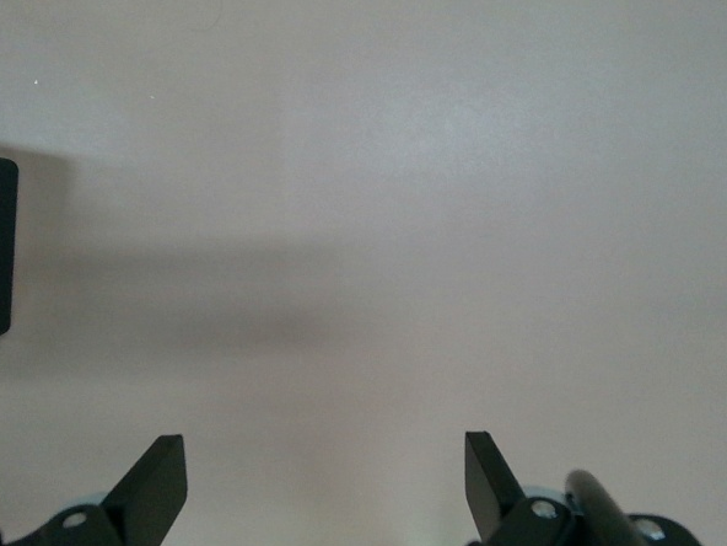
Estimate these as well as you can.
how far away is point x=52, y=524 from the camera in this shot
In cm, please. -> 10.2 cm
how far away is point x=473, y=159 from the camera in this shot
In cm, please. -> 56.8 cm
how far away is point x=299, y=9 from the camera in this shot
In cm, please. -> 53.7 cm
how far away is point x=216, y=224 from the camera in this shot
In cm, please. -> 58.3 cm
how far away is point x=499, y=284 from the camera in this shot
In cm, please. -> 59.5 cm
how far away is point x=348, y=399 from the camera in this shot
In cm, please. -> 62.4 cm
